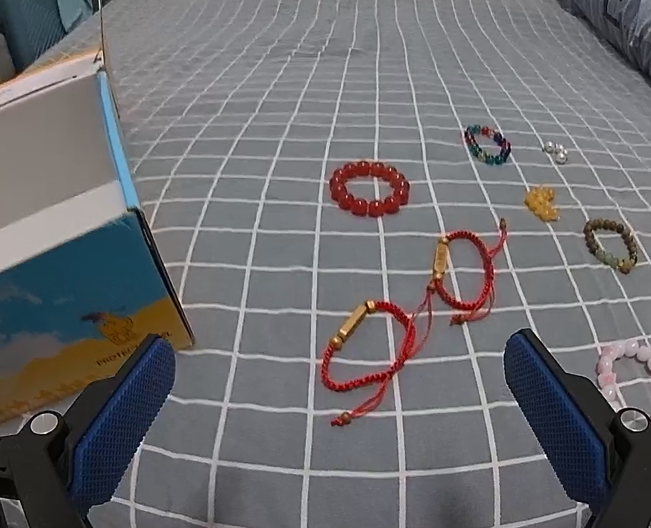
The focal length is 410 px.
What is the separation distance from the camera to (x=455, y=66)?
61.7 cm

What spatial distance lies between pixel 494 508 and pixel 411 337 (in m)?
0.12

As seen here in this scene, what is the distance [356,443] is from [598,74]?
2.715 feet

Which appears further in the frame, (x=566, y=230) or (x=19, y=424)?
(x=566, y=230)

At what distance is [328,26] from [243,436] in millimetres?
813

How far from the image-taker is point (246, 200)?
351 millimetres

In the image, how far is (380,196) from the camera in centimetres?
35.2

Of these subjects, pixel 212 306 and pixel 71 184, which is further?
pixel 71 184

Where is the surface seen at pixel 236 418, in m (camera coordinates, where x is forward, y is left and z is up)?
(0.219, 0.051, -0.089)

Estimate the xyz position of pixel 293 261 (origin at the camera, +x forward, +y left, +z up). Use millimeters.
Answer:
(303, 24, 2)

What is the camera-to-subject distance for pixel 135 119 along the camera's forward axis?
1.600 feet

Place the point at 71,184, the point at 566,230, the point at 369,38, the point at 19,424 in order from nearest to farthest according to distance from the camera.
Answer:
the point at 19,424
the point at 566,230
the point at 71,184
the point at 369,38

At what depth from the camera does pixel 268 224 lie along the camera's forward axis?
329 millimetres

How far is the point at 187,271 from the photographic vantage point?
300 millimetres

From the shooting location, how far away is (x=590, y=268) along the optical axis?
0.933 feet

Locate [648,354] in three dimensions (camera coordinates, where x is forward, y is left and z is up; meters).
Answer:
(0.217, -0.225, -0.071)

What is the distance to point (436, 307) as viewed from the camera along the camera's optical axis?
0.27 m

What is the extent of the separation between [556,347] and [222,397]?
216mm

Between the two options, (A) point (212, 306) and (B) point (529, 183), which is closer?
(A) point (212, 306)

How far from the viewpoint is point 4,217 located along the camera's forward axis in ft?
1.07

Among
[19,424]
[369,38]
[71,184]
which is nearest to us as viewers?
[19,424]

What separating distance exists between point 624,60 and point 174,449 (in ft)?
3.65

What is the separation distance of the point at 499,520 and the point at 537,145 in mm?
400
